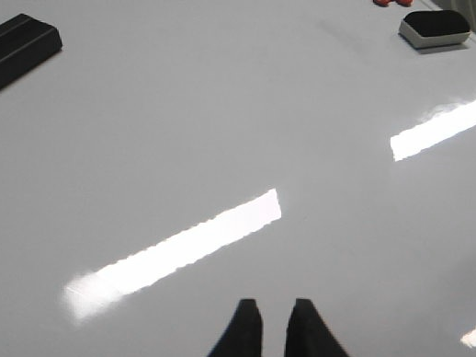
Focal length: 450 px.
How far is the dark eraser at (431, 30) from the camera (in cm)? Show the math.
Actual span ≈ 11.0 cm
Opposite edges: (399, 30), (470, 30)
Apparent span = 470 - 399 = 71 px
Depth = focal length × actual span / apparent span = 450 × 11.0 / 71 = 69.7 cm
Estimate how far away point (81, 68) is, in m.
0.51
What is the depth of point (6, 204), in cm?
38.5
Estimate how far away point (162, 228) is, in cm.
39.8
